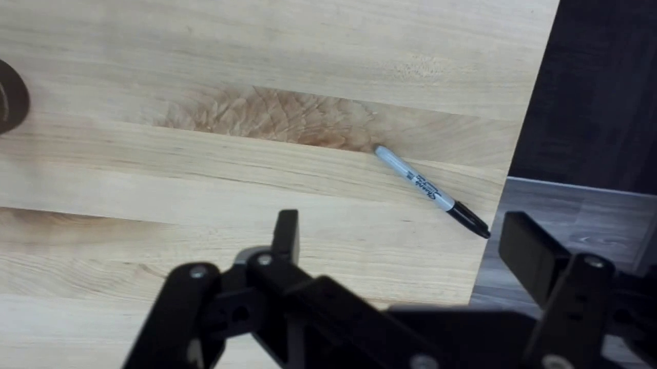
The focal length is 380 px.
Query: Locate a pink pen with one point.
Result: The camera can't see the pink pen from here.
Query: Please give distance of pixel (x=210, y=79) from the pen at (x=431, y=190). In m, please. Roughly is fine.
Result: 0.20 m
